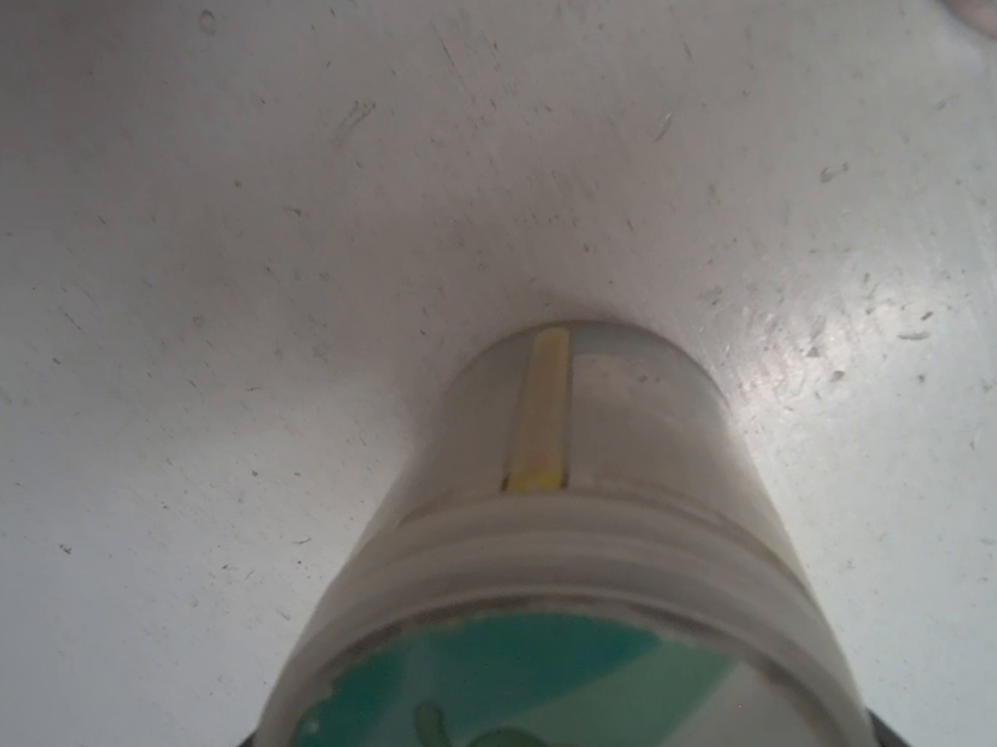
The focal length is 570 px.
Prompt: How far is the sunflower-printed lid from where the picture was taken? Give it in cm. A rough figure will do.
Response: 6

